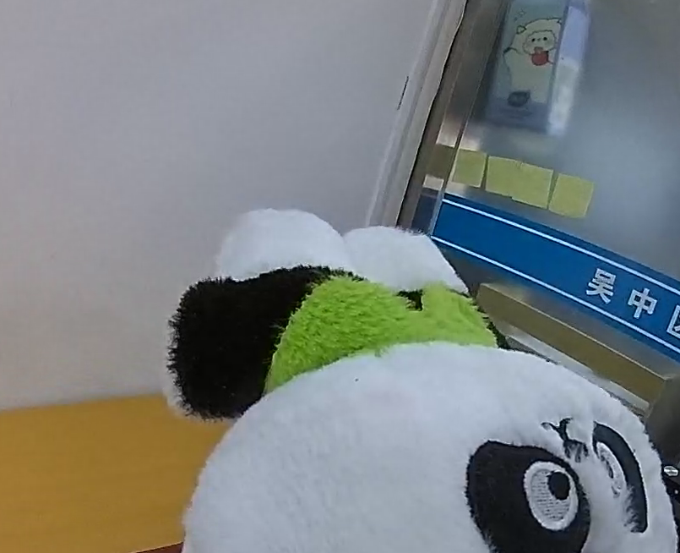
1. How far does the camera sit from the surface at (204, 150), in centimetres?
78.3
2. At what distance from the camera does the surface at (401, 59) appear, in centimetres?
93.3
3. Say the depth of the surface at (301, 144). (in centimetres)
87.6
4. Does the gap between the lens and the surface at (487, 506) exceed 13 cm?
no
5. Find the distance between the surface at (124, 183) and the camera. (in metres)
0.724
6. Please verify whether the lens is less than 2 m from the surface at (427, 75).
yes
